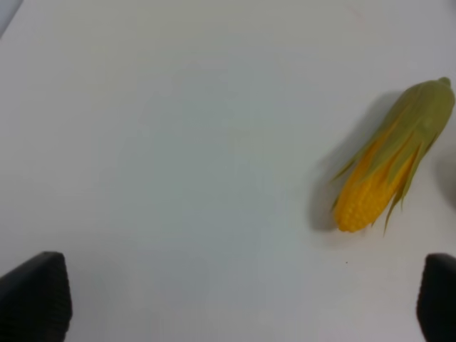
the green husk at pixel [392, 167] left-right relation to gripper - right
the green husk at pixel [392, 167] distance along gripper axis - 24.6 centimeters
